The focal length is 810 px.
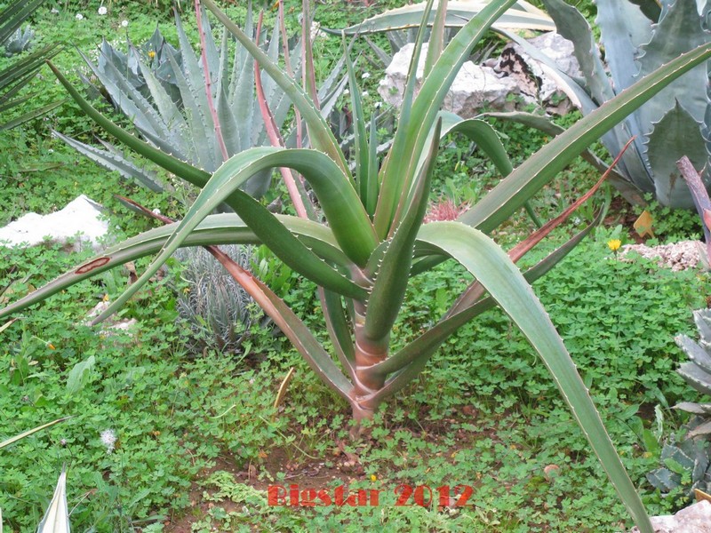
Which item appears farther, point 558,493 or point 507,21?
point 507,21

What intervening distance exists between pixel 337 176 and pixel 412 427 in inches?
39.3

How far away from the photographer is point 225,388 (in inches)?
111

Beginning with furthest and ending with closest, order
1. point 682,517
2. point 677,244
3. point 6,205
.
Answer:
point 6,205
point 677,244
point 682,517

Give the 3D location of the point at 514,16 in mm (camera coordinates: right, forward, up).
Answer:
(869, 4449, 1371)

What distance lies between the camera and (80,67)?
5.55m

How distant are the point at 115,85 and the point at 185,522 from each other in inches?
117

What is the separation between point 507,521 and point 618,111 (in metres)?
1.10

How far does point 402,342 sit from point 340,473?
61 cm

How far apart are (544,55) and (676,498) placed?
246 centimetres

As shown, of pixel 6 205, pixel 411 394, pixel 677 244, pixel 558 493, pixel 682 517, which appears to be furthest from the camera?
pixel 6 205

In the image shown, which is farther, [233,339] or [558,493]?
[233,339]

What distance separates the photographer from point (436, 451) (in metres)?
2.46

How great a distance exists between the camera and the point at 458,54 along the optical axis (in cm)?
223

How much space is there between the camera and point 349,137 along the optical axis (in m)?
4.20

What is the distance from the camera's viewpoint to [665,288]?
9.73 feet

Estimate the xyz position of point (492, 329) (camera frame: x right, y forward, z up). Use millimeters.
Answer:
(493, 2916, -225)

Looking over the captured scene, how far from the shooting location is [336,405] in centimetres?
271

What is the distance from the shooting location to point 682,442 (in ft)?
7.53

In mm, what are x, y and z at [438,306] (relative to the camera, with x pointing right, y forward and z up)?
(310, 3027, -151)

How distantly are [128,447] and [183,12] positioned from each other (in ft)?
18.4

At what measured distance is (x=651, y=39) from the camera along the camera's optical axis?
139 inches

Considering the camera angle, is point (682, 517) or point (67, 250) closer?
point (682, 517)
